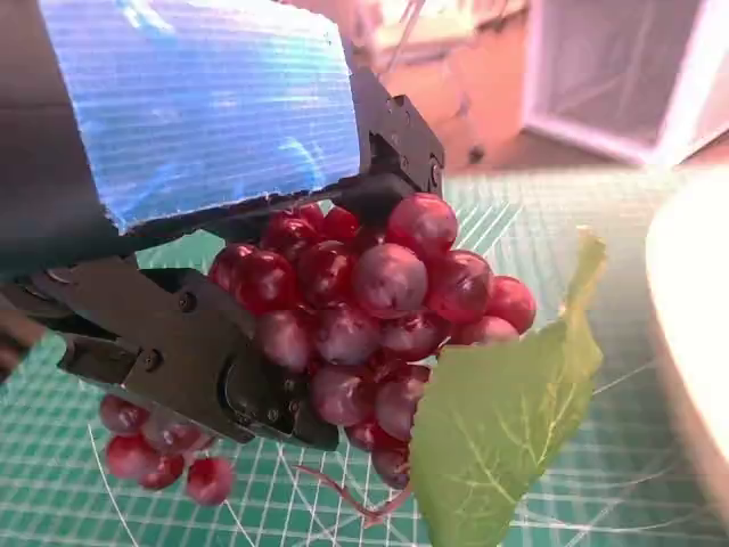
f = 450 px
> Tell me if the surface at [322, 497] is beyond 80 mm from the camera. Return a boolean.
True
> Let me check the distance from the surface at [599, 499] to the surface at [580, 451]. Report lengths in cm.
1.9
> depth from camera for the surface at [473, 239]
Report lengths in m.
0.296
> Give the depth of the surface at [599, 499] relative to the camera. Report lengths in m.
0.163
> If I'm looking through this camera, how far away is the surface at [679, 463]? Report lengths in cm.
16.9
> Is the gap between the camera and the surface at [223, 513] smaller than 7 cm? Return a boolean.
False
